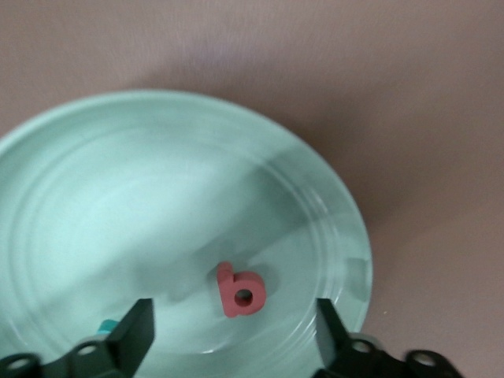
How much should the end effector move right or left, up or down, and forward or back to get to the green plate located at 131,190? [inches]
Answer:
1.9 inches left, then 2.5 inches up, then 0.4 inches back.
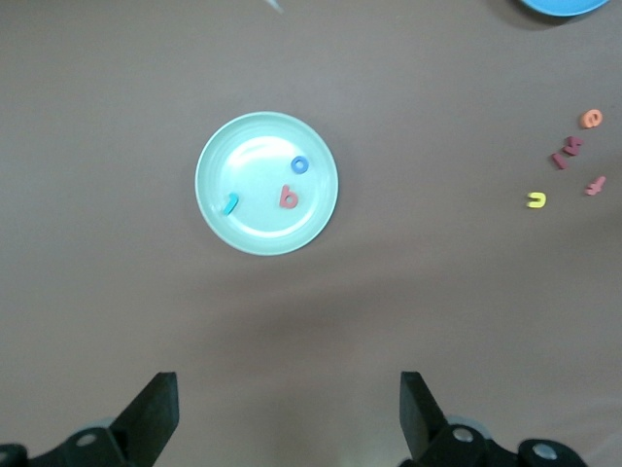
How much should the end effector move right or left, up or down, and forward or back to get to the green plate located at 266,182? [inches]
Answer:
2.3 inches left, then 4.3 inches up, then 15.4 inches forward.
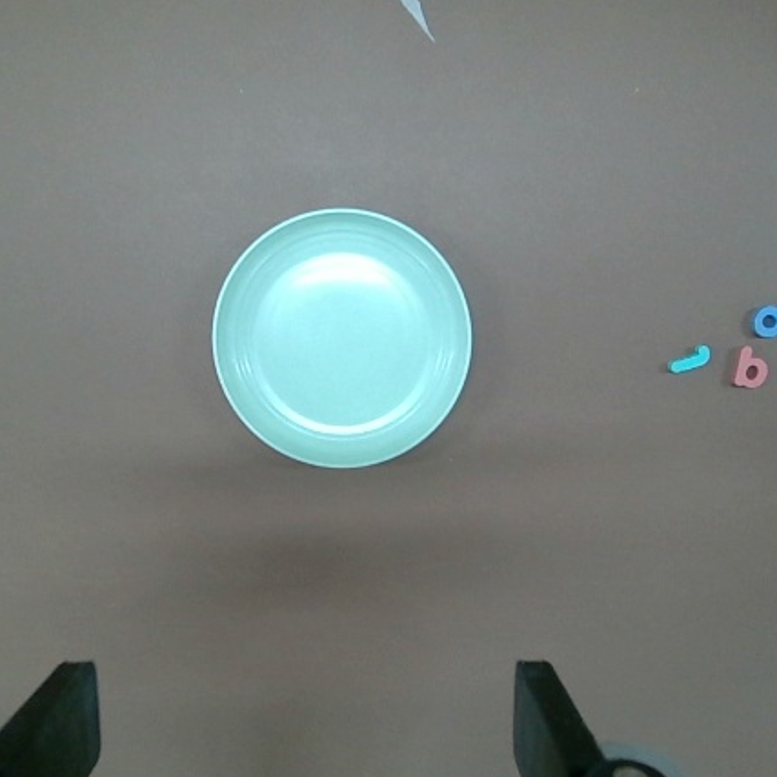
How much should the end effector move right or left, up or down, and forward or back to get to the green plate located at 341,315? [inches]
Answer:
0.0 inches right, then 4.0 inches up, then 15.8 inches forward.
